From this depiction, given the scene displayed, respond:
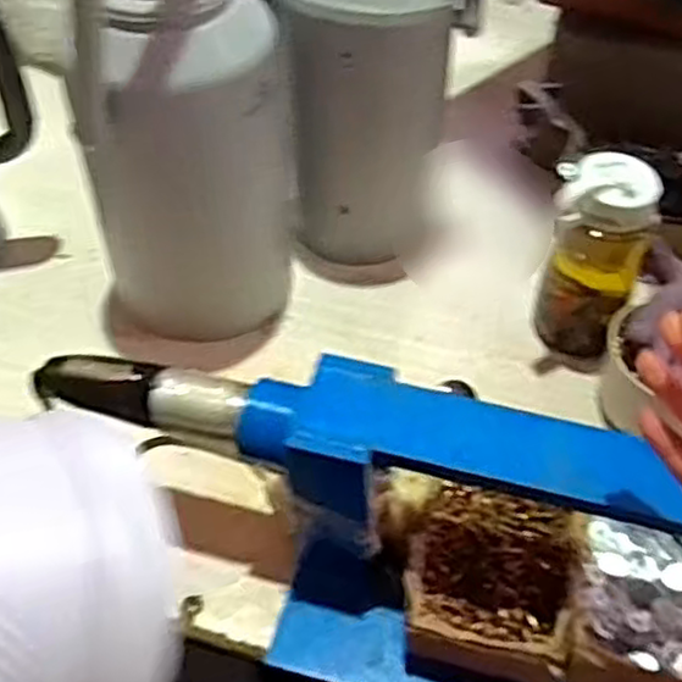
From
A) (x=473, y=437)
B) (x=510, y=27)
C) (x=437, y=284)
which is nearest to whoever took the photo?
(x=473, y=437)

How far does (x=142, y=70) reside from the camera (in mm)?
548

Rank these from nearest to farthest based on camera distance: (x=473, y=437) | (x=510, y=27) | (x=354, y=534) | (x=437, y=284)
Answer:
(x=473, y=437)
(x=354, y=534)
(x=437, y=284)
(x=510, y=27)

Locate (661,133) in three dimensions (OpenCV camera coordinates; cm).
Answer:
(33.6, -21.6, 79.9)

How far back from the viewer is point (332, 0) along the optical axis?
2.099ft

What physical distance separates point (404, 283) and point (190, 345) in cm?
21.5

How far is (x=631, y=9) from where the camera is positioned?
698mm

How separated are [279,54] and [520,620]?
483 millimetres

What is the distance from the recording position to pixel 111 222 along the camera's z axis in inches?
27.45

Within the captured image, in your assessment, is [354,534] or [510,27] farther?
[510,27]

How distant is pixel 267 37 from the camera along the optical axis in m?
0.598

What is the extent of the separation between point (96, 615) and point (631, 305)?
50.7 cm

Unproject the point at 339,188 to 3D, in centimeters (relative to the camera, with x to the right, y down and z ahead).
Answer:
(0.0, -14.8, 77.0)

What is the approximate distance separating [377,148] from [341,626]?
40.0 centimetres

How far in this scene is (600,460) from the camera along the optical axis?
48.6cm

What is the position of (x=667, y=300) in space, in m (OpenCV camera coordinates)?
(0.280, -0.035, 0.676)

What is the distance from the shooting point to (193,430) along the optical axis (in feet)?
1.813

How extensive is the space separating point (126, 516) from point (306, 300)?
44.2cm

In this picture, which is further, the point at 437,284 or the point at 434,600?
the point at 437,284

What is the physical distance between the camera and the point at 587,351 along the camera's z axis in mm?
739

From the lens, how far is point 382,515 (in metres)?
0.608

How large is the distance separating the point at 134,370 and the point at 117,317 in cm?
22.1
